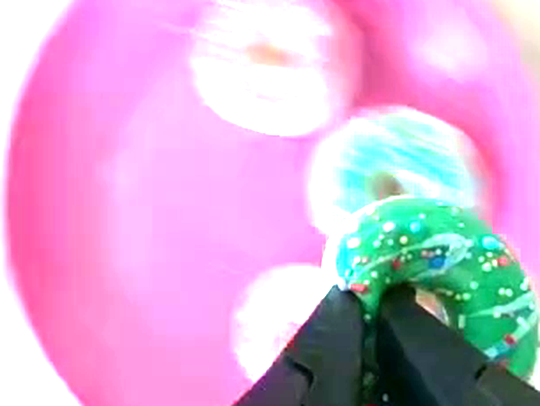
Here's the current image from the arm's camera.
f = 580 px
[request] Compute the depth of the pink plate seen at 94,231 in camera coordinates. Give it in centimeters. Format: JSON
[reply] {"result_cm": 23.7}
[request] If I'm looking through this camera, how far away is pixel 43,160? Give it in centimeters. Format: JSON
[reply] {"result_cm": 23.2}
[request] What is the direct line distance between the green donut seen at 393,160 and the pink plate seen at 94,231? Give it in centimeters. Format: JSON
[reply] {"result_cm": 12.6}
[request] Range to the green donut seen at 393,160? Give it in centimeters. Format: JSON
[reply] {"result_cm": 17.5}
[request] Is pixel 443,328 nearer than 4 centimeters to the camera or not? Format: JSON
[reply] {"result": false}
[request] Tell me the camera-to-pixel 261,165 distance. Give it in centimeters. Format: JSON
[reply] {"result_cm": 21.0}
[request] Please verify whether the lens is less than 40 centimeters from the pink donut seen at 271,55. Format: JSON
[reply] {"result": true}
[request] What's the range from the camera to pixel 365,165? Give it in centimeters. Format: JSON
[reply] {"result_cm": 17.9}
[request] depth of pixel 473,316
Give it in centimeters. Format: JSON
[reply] {"result_cm": 10.1}
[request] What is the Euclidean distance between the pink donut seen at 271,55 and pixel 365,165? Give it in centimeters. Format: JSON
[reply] {"result_cm": 4.8}
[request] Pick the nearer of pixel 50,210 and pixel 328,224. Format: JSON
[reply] {"result": "pixel 328,224"}
